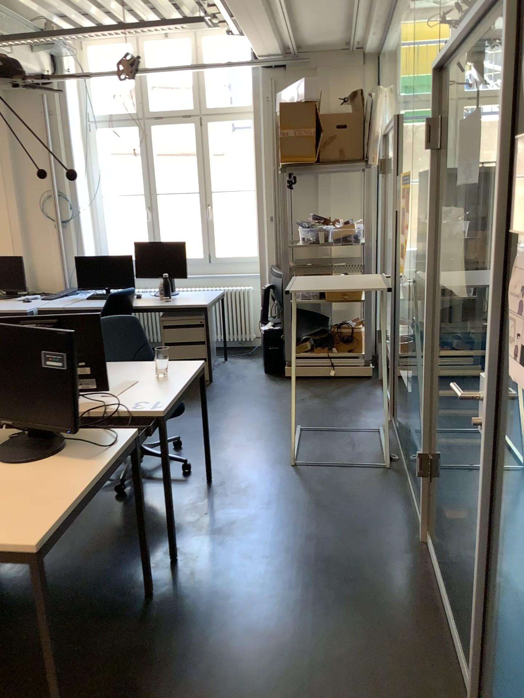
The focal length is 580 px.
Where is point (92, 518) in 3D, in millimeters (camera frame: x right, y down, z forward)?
(-880, 926, 3035)

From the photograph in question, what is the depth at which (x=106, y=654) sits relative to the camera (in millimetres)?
2104

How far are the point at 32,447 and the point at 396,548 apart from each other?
1.66 m

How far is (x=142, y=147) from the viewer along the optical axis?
2521 mm

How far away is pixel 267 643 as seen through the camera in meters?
2.14

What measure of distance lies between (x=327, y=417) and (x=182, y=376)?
1.70m

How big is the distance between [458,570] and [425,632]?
369mm

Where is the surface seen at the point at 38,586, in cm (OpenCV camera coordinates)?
(-62, 68, 160)

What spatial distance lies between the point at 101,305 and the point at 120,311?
0.82 feet

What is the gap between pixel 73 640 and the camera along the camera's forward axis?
217 centimetres

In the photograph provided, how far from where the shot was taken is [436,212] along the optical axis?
2.38 meters

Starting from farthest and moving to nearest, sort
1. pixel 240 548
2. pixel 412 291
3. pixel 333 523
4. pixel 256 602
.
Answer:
pixel 412 291 > pixel 333 523 > pixel 240 548 > pixel 256 602

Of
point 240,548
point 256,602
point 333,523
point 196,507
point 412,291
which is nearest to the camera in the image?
point 256,602

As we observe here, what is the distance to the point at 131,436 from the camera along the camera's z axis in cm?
231

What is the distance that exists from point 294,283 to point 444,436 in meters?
1.20

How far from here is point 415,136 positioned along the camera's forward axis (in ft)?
12.6

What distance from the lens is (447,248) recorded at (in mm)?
2590

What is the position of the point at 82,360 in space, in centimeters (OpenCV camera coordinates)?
(-78, 8, 253)

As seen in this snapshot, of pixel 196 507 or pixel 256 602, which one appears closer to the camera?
pixel 256 602

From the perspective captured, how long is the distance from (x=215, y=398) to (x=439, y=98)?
3.17 meters

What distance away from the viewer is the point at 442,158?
91.9 inches

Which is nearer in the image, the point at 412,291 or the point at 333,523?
the point at 333,523

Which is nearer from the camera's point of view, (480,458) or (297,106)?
(480,458)
